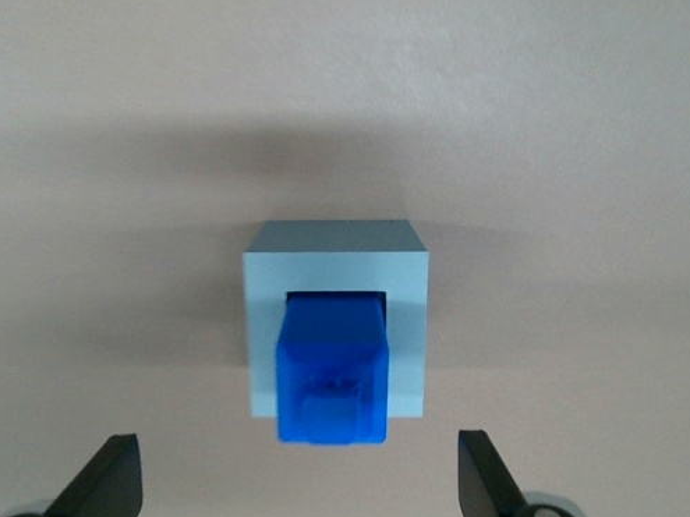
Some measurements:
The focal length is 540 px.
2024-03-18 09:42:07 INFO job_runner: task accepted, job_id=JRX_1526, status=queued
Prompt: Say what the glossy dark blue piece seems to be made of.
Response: plastic

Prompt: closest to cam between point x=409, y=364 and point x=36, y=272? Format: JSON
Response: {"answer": "point x=409, y=364"}

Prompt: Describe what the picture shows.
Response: A glossy dark blue piece sits in the square opening of a light blue block on a plain pale surface, with two black gripper fingers at the bottom edge.

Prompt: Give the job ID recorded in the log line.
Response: JRX_1526

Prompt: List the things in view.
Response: light blue block, dark blue piece, black gripper fingers, plain pale surface

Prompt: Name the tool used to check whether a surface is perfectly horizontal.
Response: a spirit level

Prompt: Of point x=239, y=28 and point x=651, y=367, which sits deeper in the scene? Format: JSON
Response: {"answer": "point x=651, y=367"}

